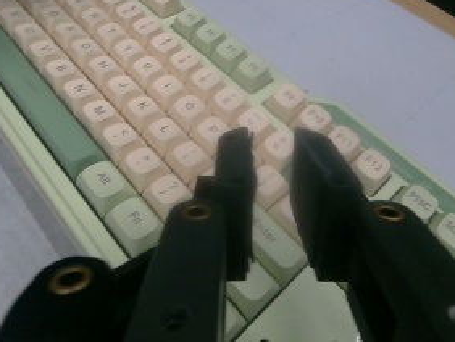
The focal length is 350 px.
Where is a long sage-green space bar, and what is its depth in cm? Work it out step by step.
Position in the image: (76, 152)
Edge pixels: (20, 108), (48, 87)
Span in pixels = sqrt((48 - 20)^2 + (108 - 87)^2) = 35 px
Real span: about 1.7 cm
Distance from the camera = focal length * real span / span in pixels = 350 * 1.7 / 35 = 17.0 cm
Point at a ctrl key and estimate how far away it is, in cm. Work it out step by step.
Position in the image: (133, 223)
Edge pixels: (118, 239), (152, 212)
Span in pixels = sqrt((152 - 118)^2 + (239 - 212)^2) = 43 px
Real span: about 1.7 cm
Distance from the camera = focal length * real span / span in pixels = 350 * 1.7 / 43 = 13.8 cm
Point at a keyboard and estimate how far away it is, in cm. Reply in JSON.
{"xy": [113, 81], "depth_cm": 18.5}
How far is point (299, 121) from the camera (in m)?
0.185
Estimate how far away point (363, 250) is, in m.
0.069
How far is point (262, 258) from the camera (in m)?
0.143
